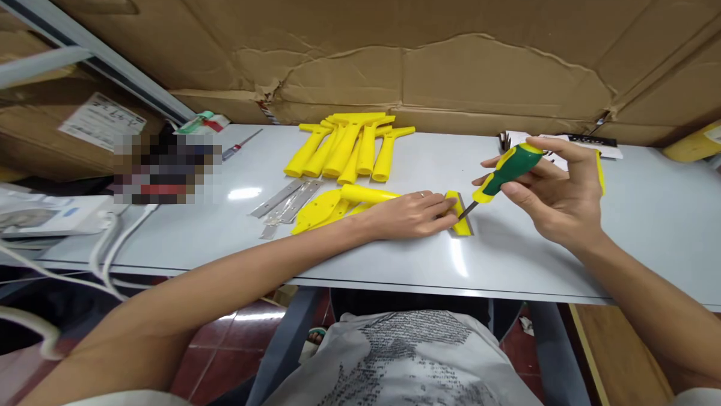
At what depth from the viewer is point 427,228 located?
21.0 cm

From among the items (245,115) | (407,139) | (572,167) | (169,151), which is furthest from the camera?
(169,151)

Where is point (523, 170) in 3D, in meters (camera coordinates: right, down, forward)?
(0.142, -0.038, 0.138)

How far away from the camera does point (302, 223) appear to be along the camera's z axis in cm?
32.4

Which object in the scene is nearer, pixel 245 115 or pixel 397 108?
pixel 397 108

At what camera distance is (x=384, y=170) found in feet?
1.053

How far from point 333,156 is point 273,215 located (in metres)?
0.156

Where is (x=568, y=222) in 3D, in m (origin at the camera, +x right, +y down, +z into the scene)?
(0.180, 0.024, 0.130)

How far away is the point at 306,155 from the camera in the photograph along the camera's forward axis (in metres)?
0.379

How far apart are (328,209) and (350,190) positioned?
0.062 meters

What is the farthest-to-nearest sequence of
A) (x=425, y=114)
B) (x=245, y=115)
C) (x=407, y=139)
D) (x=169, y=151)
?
(x=169, y=151) → (x=245, y=115) → (x=407, y=139) → (x=425, y=114)

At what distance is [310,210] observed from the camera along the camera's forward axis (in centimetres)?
33.4

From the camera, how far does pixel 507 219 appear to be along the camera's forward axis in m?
0.252

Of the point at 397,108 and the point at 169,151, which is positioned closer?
the point at 397,108

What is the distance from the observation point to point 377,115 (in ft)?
1.195

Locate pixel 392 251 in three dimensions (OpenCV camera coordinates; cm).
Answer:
(4.6, 9.0, 26.8)

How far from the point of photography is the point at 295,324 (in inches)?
16.33

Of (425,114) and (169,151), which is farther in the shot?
(169,151)

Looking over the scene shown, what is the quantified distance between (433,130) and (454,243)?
0.317m

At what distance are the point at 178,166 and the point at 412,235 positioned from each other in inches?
17.67

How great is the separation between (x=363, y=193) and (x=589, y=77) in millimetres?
433

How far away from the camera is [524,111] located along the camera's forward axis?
11.44 inches

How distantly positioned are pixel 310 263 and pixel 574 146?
0.313 metres
